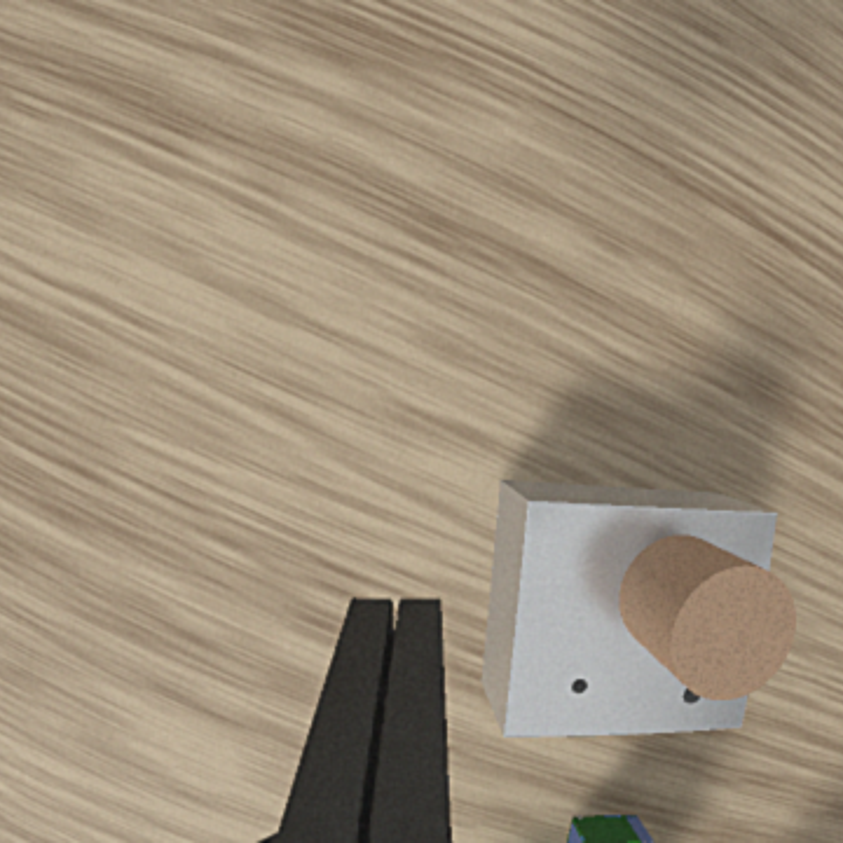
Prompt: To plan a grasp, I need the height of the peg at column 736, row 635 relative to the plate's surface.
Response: approximately 0.039 metres

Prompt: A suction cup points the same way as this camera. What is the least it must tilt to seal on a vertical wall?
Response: approximately 85 deg

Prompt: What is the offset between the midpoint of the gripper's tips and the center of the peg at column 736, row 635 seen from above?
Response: approximately 0.088 metres

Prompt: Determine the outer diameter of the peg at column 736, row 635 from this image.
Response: approximately 0.035 metres

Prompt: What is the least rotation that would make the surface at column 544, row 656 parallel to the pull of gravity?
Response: approximately 90 deg

